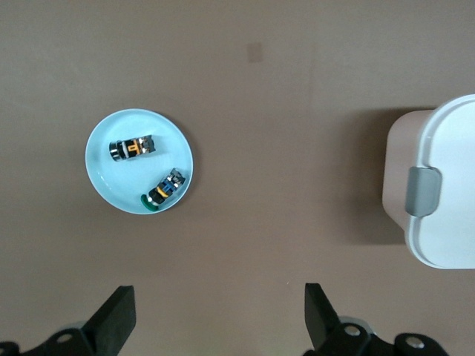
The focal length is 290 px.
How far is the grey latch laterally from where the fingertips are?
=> right: 245 mm
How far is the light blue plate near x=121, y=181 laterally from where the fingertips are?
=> left: 203 mm
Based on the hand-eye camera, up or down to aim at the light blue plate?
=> up
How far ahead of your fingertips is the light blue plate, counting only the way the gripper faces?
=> about 354 mm
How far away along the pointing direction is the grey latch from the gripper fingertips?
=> about 203 mm
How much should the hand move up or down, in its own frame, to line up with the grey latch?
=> up: 44 mm
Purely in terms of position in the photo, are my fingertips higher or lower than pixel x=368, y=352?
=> higher
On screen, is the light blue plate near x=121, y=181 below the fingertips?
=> no
